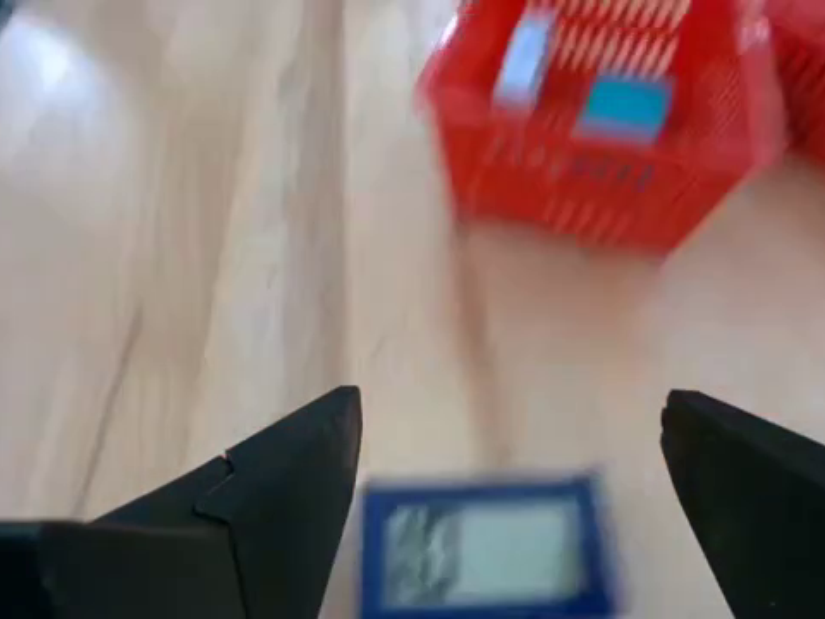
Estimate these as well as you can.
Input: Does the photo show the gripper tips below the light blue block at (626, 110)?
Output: yes
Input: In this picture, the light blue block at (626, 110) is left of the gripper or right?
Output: right
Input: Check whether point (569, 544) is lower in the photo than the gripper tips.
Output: yes
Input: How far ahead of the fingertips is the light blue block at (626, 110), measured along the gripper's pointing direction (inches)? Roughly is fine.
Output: approximately 7 inches
